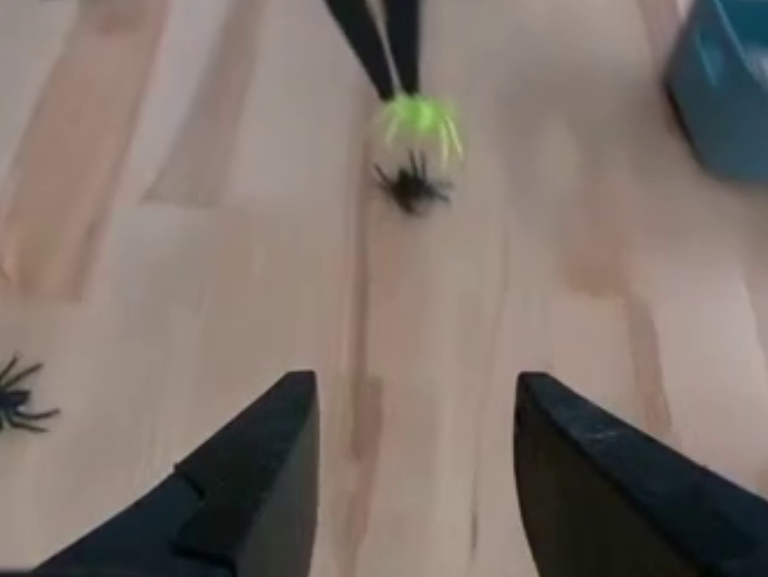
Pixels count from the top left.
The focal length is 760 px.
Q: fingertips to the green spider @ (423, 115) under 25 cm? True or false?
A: true
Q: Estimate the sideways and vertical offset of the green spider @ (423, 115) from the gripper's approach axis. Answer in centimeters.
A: 0.9 cm right, then 2.2 cm up
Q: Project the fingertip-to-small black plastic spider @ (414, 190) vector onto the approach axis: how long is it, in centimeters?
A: 21.8 cm
